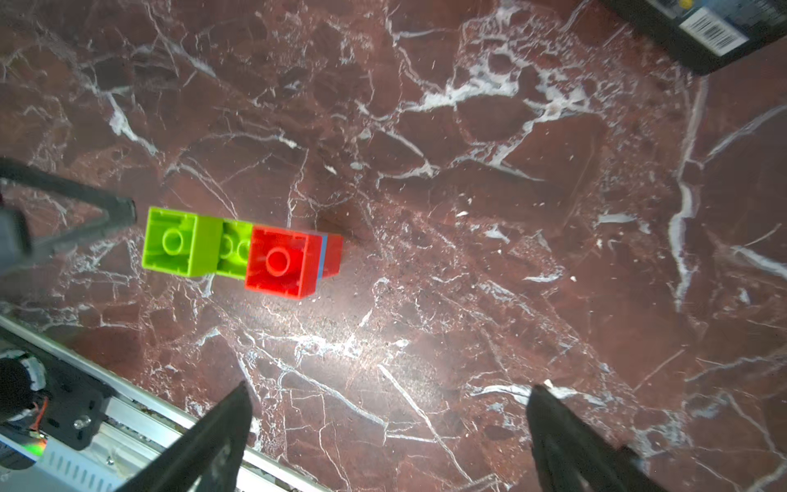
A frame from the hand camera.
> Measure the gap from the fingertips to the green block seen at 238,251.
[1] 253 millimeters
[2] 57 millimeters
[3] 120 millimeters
3
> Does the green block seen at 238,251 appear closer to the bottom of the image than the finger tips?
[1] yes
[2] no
2
